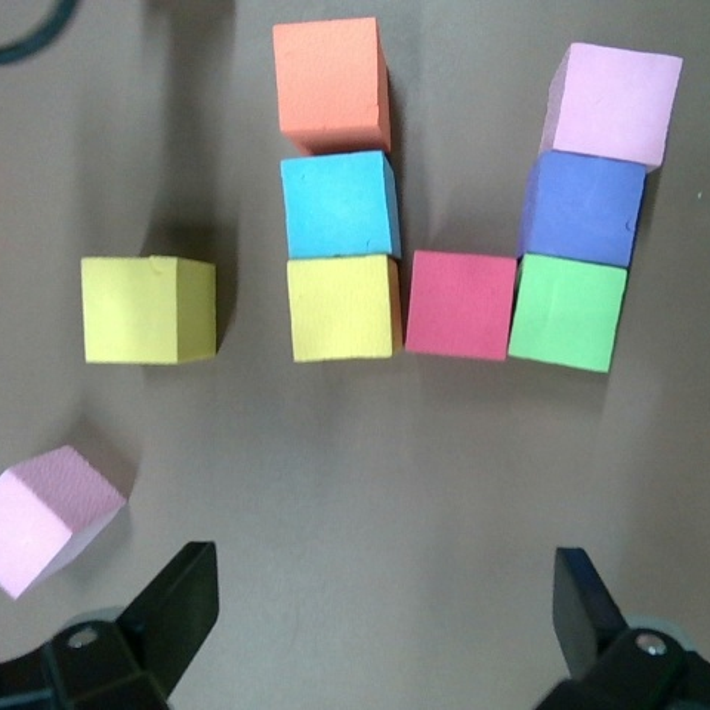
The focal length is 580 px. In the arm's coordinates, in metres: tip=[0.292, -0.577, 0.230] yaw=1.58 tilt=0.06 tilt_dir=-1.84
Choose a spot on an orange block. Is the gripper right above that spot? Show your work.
Orange block: at (332, 62)
Where the gripper would land: (428, 425)
Offset right in the picture ≈ -0.046 m
Offset up in the picture ≈ 0.220 m
Picture right, in the arm's axes = (cos(yaw), sin(yaw)) = (cos(1.58), sin(1.58)) = (-0.009, 1.000)
Picture up, in the arm's axes = (-sin(yaw), cos(yaw)) = (-1.000, -0.009)
Move = offset right * picture right + offset up * picture up = -0.046 * (-0.009, 1.000) + 0.220 * (-1.000, -0.009) = (-0.220, -0.048) m
Target = tip + move = (0.292, -0.577) + (-0.220, -0.048) = (0.072, -0.625) m
Length of the move = sqrt((-0.220)^2 + (-0.048)^2) = 0.225 m
Lined up (within 0.02 m)? 0.225 >= 0.02, so no
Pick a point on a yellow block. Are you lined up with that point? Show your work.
Yellow block: at (147, 303)
Where the gripper would land: (428, 425)
Offset right in the picture ≈ -0.165 m
Offset up in the picture ≈ 0.088 m
Picture right, in the arm's axes = (cos(yaw), sin(yaw)) = (cos(1.58), sin(1.58)) = (-0.009, 1.000)
Picture up, in the arm's axes = (-sin(yaw), cos(yaw)) = (-1.000, -0.009)
Move = offset right * picture right + offset up * picture up = -0.165 * (-0.009, 1.000) + 0.088 * (-1.000, -0.009) = (-0.087, -0.166) m
Target = tip + move = (0.292, -0.577) + (-0.087, -0.166) = (0.205, -0.743) m
Length of the move = sqrt((-0.087)^2 + (-0.166)^2) = 0.187 m
Lined up (within 0.02 m)? 0.187 >= 0.02, so no
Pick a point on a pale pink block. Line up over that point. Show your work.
Pale pink block: at (611, 102)
Where the gripper would land: (428, 425)
Offset right in the picture ≈ 0.110 m
Offset up in the picture ≈ 0.193 m
Picture right, in the arm's axes = (cos(yaw), sin(yaw)) = (cos(1.58), sin(1.58)) = (-0.009, 1.000)
Picture up, in the arm's axes = (-sin(yaw), cos(yaw)) = (-1.000, -0.009)
Move = offset right * picture right + offset up * picture up = 0.110 * (-0.009, 1.000) + 0.193 * (-1.000, -0.009) = (-0.194, 0.108) m
Target = tip + move = (0.292, -0.577) + (-0.194, 0.108) = (0.098, -0.469) m
Length of the move = sqrt((-0.194)^2 + 0.108^2) = 0.222 m
Already lined up (within 0.02 m)? 0.222 >= 0.02, so no
